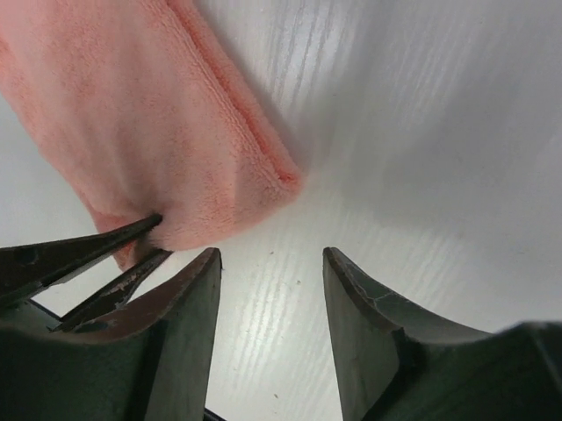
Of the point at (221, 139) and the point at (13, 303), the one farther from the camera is the point at (221, 139).
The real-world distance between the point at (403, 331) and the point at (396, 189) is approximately 9.4 centimeters.
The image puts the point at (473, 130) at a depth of 13.3 centimeters.
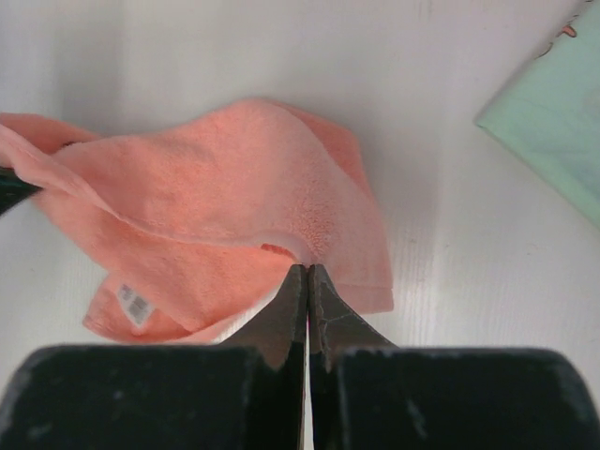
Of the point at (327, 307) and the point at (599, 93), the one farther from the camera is the point at (599, 93).
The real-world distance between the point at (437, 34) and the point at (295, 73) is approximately 11.4 centimeters.
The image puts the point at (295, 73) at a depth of 32.9 centimeters.
